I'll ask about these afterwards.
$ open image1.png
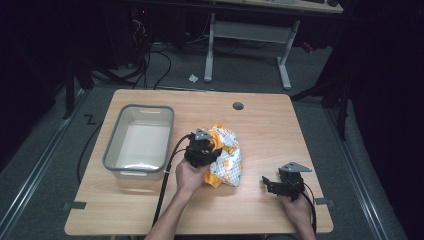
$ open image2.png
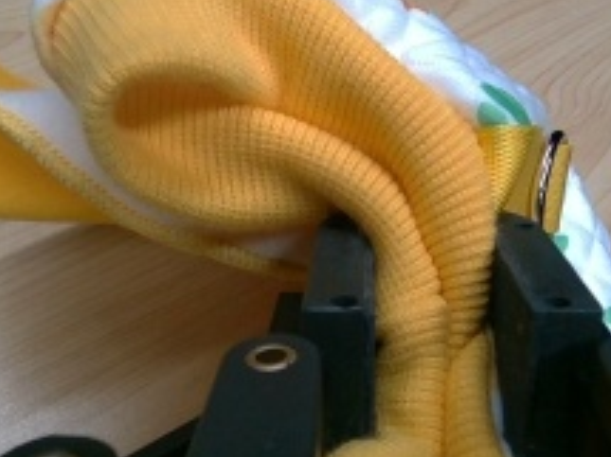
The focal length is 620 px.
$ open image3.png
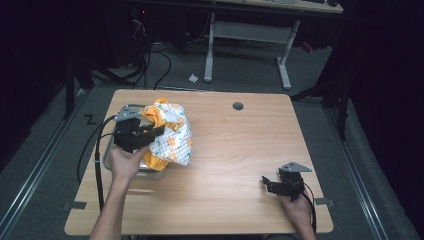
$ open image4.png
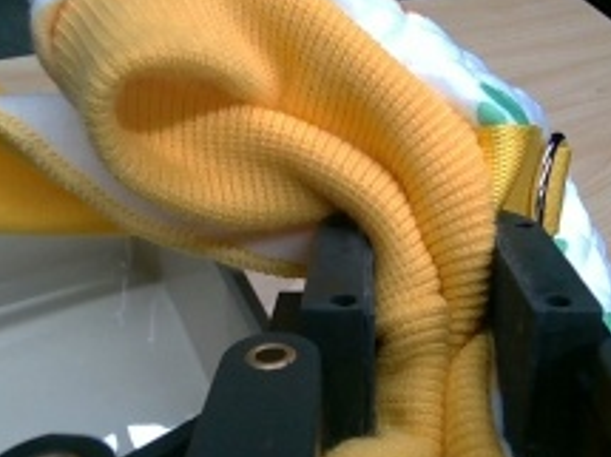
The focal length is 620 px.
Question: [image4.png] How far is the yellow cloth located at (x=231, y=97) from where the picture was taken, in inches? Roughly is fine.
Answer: 4 inches, roughly.

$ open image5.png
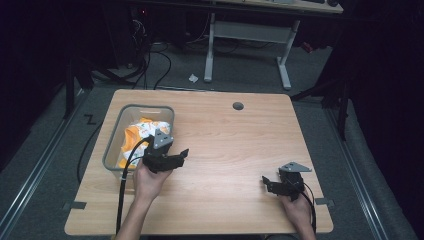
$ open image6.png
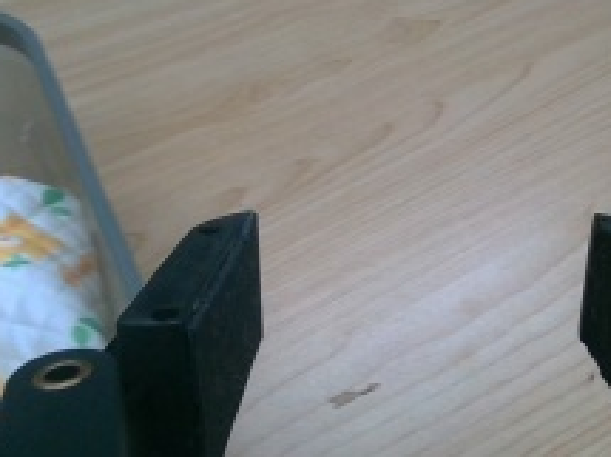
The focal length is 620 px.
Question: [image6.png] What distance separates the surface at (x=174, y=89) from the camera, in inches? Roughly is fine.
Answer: About 13 inches from the camera.

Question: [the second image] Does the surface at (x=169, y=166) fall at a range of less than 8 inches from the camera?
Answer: Yes

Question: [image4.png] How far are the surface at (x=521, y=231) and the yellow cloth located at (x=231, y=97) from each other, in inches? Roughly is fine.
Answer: Looks like 2 inches.

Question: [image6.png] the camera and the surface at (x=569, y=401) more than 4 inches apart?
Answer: Yes

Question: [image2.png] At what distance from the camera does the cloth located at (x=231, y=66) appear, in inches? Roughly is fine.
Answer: Estimated at 3 inches.

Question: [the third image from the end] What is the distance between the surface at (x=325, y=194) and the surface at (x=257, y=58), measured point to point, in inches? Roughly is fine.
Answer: roughly 1 inch

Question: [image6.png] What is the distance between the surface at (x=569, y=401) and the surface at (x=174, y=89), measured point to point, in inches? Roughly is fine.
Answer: Approximately 10 inches.

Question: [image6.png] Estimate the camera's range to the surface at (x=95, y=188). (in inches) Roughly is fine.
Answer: Around 7 inches.

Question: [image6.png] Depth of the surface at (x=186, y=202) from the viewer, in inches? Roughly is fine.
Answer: Roughly 11 inches from the viewpoint.

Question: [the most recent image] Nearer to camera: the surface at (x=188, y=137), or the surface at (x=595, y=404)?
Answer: The surface at (x=595, y=404) is closer to the camera.

